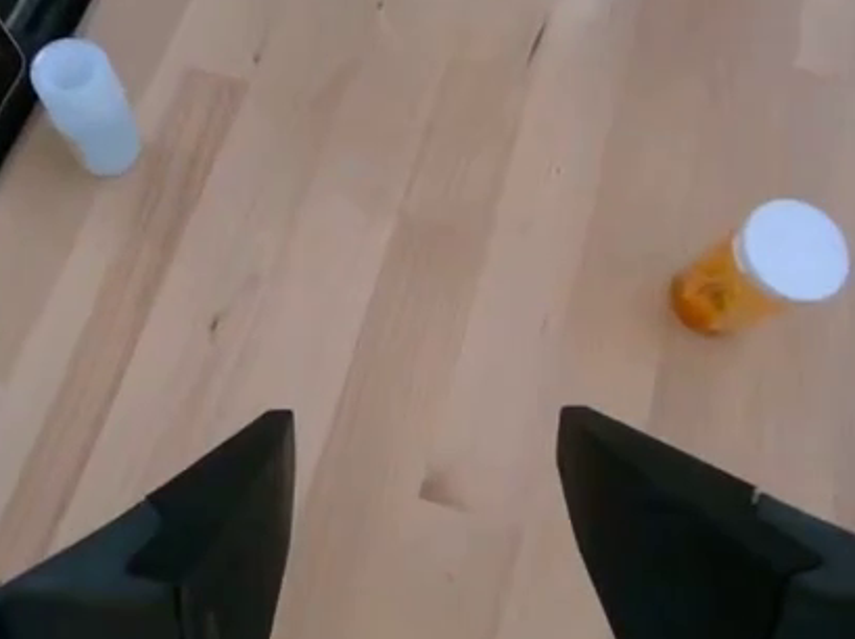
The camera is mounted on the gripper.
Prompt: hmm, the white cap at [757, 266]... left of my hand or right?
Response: right

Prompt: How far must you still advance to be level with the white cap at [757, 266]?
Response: 7 in

